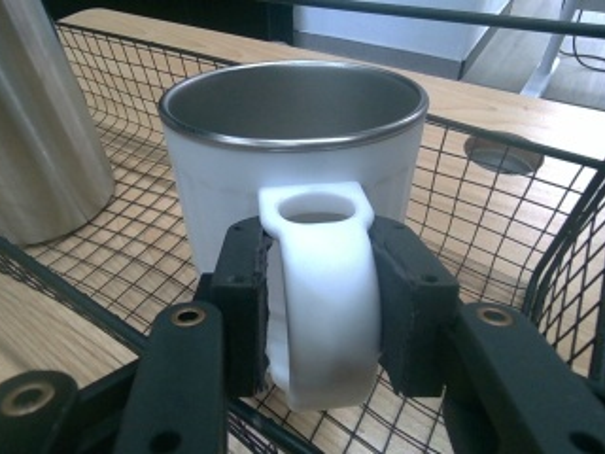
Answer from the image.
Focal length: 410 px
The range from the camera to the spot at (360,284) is 8.2 cm.
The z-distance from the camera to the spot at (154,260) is 22.4 cm.
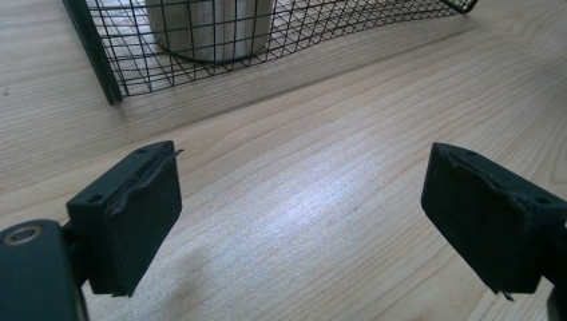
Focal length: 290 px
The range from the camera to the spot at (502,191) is 6.6 cm.
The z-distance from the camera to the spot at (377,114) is 19.8 cm.
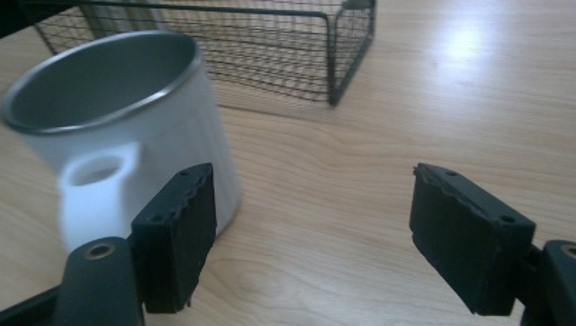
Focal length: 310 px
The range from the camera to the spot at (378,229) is 18.2 cm.
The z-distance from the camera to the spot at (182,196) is 7.6 cm.
